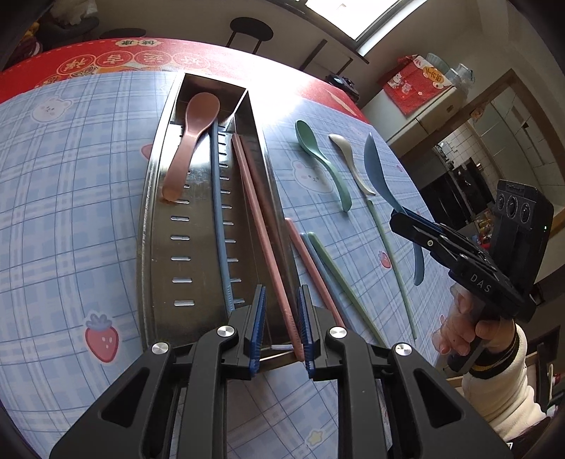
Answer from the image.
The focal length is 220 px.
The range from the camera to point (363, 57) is 1.23m.
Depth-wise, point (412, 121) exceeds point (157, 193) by 1.23m.
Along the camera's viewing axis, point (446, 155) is 2.81m out.
